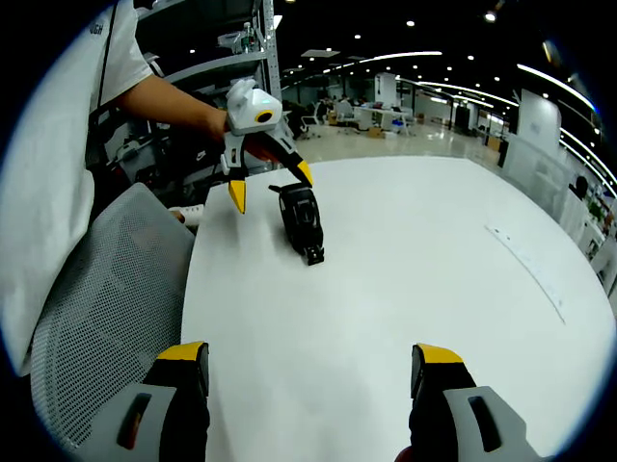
- Give the depth of the surface at [314, 387] relative to the camera. (Unit: centimeters)
- Estimated at 15.4 cm.
- Which one is farther, camera-wise: the surface at [441, 100] or the surface at [461, 196]?
- The surface at [441, 100] is deeper.
- Give me the difference in range between the surface at [356, 249] and the surface at [305, 305], the first being farther. (Unit: centimeters)
- 7.0 cm, approximately.
- How far is the surface at [199, 185] beyond the surface at [461, 166] as seen from the camera (centimeters)?
- Close to 46.5 cm.
- Determine the distance from the surface at [461, 196] to the surface at [305, 305]. (Unit: centimeters)
- About 46.6 cm apart.
- Now find how far the surface at [356, 249] is from the surface at [314, 387]. (Unit: centimeters)
- Straight line: 20.0 cm.
